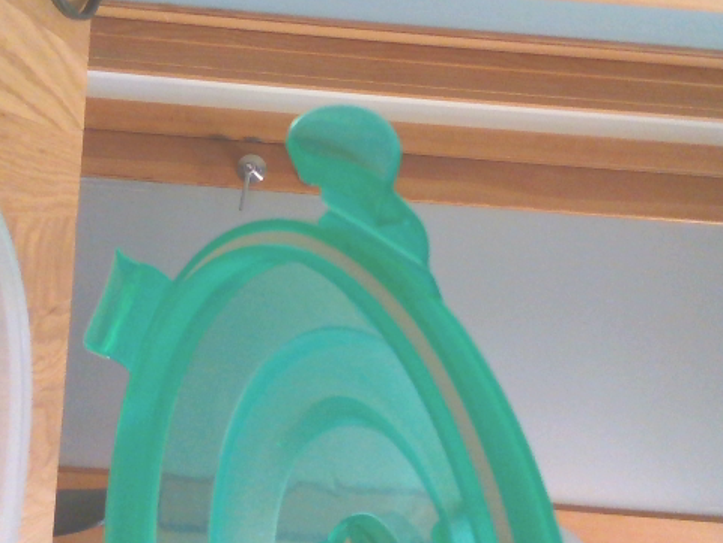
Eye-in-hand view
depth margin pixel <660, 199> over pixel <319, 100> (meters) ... 0.3
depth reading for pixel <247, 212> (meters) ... 1.9
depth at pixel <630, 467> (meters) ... 2.0
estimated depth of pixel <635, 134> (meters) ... 1.9
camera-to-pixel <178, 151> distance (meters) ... 1.8
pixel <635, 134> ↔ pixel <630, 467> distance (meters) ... 0.7
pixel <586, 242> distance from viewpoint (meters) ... 2.0
